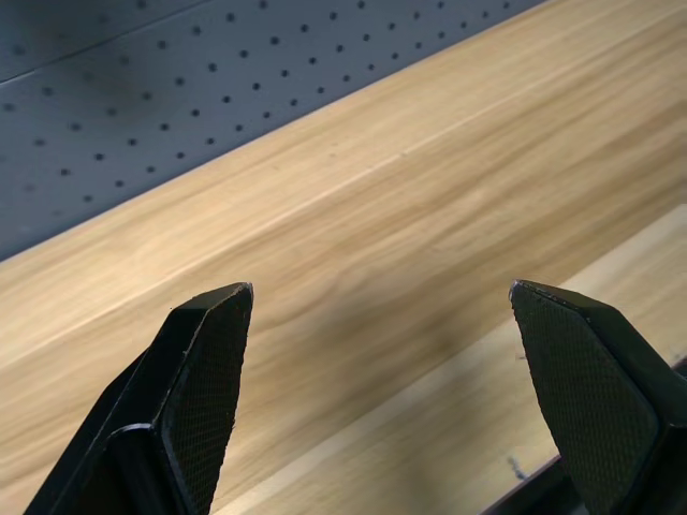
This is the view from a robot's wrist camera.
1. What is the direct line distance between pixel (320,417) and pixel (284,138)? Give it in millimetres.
roughly 231 millimetres
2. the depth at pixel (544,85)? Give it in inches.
It's about 12.4 inches away.
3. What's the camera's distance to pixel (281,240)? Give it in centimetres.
26.2 centimetres.
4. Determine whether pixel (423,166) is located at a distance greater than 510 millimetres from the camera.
No
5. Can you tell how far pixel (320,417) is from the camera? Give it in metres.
It's 0.184 metres away.
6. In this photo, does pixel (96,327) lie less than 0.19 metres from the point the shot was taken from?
No
